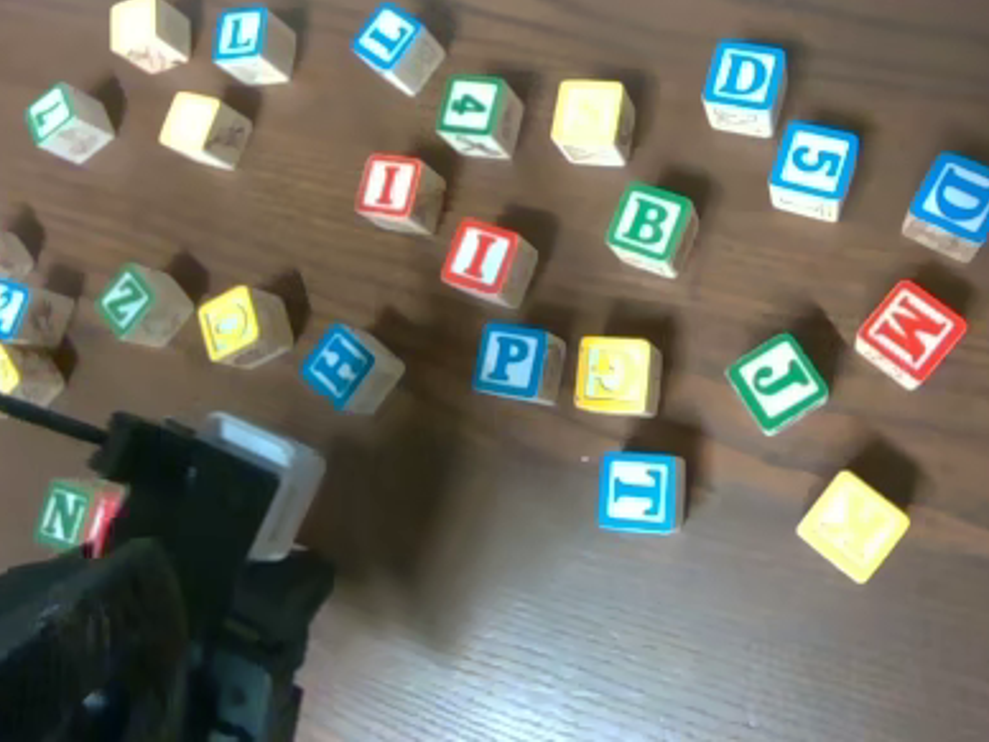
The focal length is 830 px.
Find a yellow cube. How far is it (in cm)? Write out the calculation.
Pixel: (852, 526)
Endpoints: (829, 557), (878, 495)
Size in pixels = √((878 − 829)² + (557 − 495)²) = 79 px
Real size ≈ 2.9 cm
Depth = focal length × real size ÷ size in pixels = 830 × 2.9 ÷ 79 = 30.5 cm
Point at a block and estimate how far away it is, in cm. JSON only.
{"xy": [967, 192], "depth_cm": 32.1}
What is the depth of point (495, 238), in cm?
37.4
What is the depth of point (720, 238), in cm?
37.6
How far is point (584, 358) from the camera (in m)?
0.350
